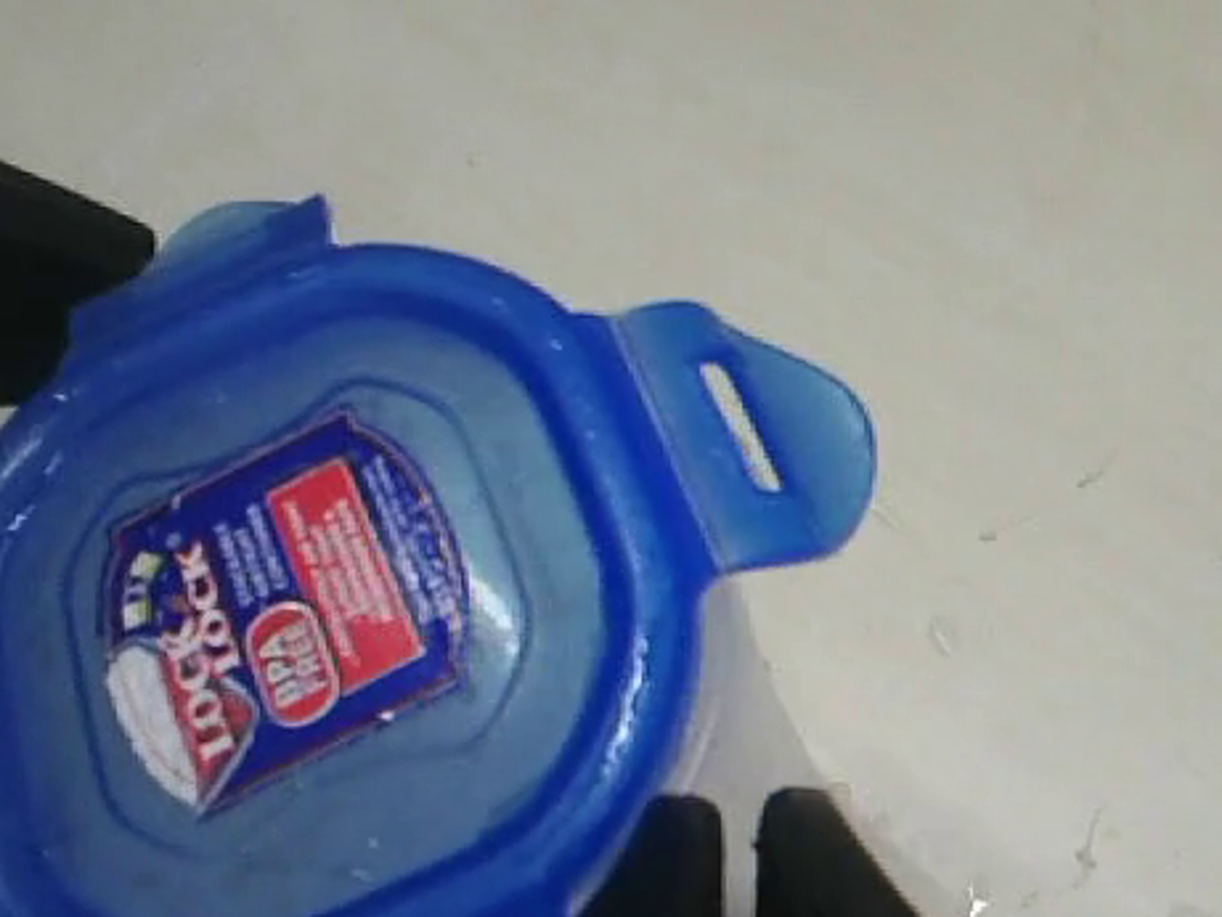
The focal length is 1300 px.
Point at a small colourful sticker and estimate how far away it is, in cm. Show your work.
Position in the image: (290, 594)
Edges: (111, 696), (444, 521)
Apparent size = √((444 − 111)² + (696 − 521)²) = 376 px
Physical size ≈ 3.9 cm
Distance = focal length × physical size ÷ apparent size = 1300 × 3.9 ÷ 376 = 13.5 cm
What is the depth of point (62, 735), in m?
0.136
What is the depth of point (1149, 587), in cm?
29.7
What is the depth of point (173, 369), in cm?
14.6
